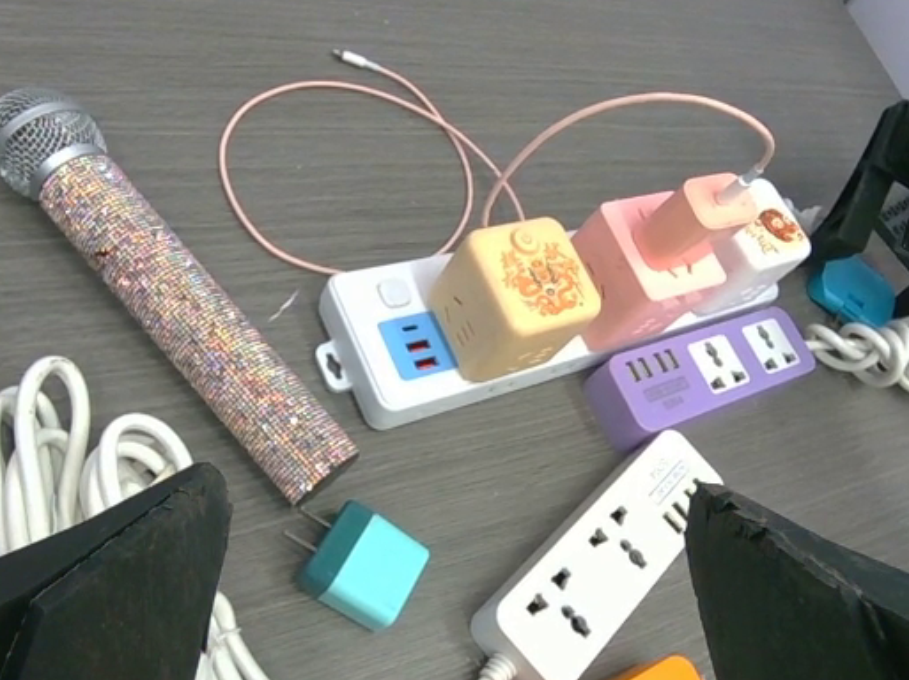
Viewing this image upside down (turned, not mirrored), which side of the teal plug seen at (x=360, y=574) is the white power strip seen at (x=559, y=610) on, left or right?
left
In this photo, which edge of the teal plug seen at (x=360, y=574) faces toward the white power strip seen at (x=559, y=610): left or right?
right
